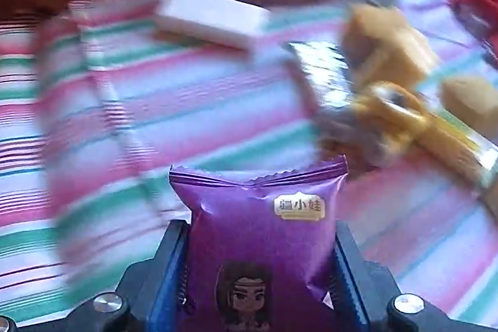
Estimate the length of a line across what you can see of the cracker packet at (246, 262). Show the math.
Physical size ~ 4.0 cm
Endpoints: (187, 262), (333, 262)
Size in pixels = 333 - 187 = 146 px
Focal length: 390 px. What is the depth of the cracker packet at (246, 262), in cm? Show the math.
Depth = focal length * physical size / size in pixels = 390 * 4.0 / 146 = 10.7 cm
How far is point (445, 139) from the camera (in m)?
0.289
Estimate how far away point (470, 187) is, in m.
0.277
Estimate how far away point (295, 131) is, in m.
0.289
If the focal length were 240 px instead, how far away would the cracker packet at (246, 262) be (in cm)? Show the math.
Depth = focal length * physical size / size in pixels = 240 * 4.0 / 146 = 6.6 cm
